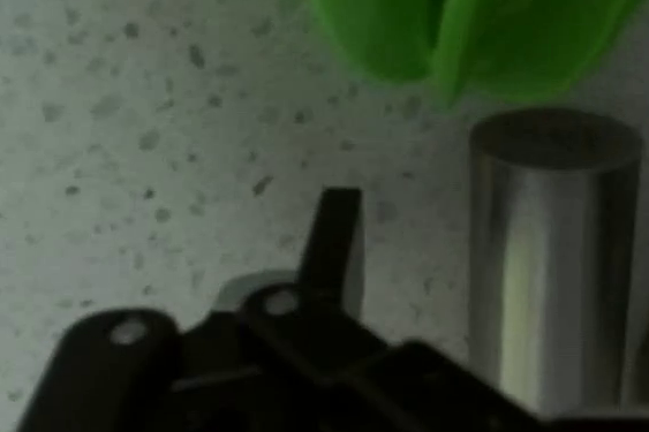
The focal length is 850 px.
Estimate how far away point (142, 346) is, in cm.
10.4
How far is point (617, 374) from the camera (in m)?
0.169
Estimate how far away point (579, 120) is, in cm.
16.3
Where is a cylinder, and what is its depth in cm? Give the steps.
Pixel: (557, 157)
Opposite edges: (471, 261), (630, 262)
Size in the image = √((630 - 471)² + (262 - 261)²) = 159 px
Physical size ≈ 3.0 cm
Depth = focal length · physical size / size in the image = 850 · 3.0 / 159 = 16.0 cm
